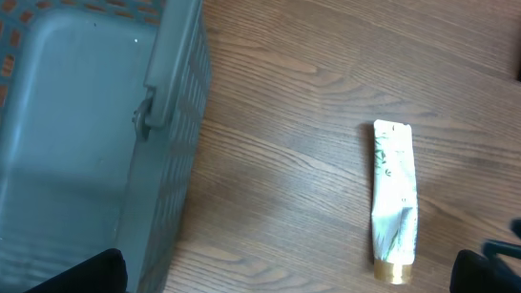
how much do we translate the arm in the plane normal to the approach direction to target the basket located at (94, 67)
Measure in cm. Answer in JSON. Positive means right and up.
Answer:
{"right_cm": -24.9, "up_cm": 0.1}
how much do we translate the arm in the plane normal to the approach direction to target the gold cap located at (393, 274)
Measure in cm. Answer in JSON. Count right and up as positive.
Answer:
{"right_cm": 14.0, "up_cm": -23.3}
Before grasping the tube located at (395, 198), should you move the gripper right? Answer in JSON.
Answer:
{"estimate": true}
how far forward along the approach axis is the gold cap located at (393, 274) relative to the finger tips
Measure in cm. Answer in JSON.
Answer:
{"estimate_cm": 21.6}
What's the camera depth reading for the basket located at (94, 67) (cm)? Answer in JSON.
Answer:
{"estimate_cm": 40.5}
